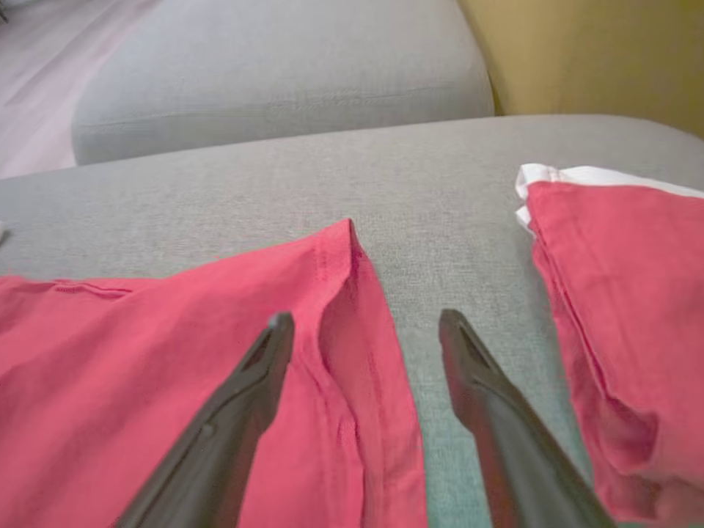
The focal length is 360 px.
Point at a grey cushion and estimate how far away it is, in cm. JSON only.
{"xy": [237, 70], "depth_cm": 42.2}
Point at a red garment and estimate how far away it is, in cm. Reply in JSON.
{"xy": [58, 372], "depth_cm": 16.0}
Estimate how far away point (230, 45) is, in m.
0.446
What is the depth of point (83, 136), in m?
0.439
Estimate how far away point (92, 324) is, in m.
0.167
